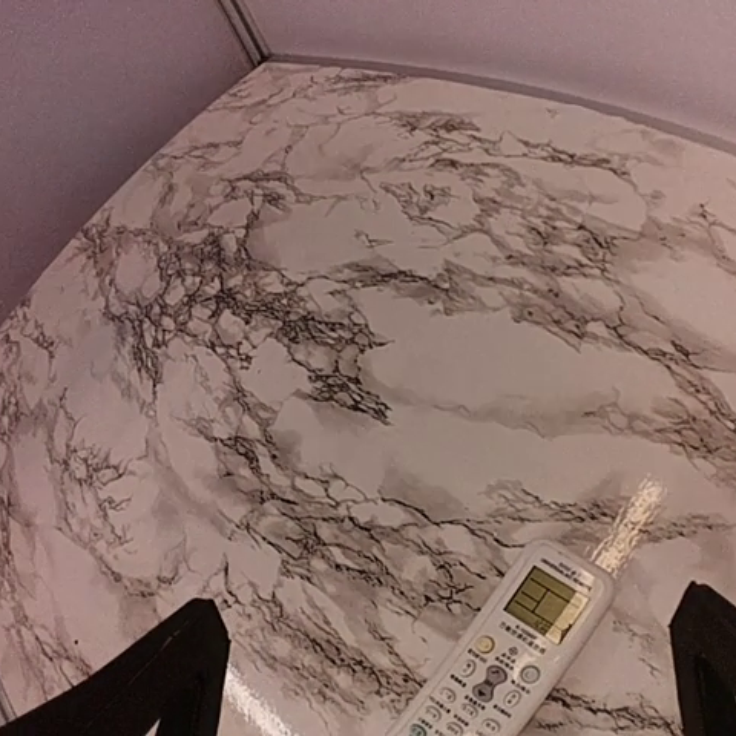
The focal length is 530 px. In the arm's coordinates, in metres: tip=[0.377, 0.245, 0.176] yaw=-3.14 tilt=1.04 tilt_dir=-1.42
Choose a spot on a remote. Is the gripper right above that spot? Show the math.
Remote: at (546, 609)
Where the gripper would land: (522, 643)
Offset right in the image ~ 0.011 m
Offset up in the image ~ 0.015 m
Image right, in the arm's axes = (cos(yaw), sin(yaw)) = (cos(-3.14), sin(-3.14)) = (-1.000, -0.002)
Image up, in the arm's axes = (-sin(yaw), cos(yaw)) = (0.002, -1.000)
Move = offset right * image right + offset up * image up = 0.011 * (-1.000, -0.002) + 0.015 * (0.002, -1.000) = (-0.011, -0.015) m
New position = tip + move = (0.377, 0.245) + (-0.011, -0.015) = (0.366, 0.230) m
Length of the move = sqrt((-0.011)**2 + (-0.015)**2) = 0.019 m
Lined up (within 0.02 m)? 0.019 < 0.02, so yes
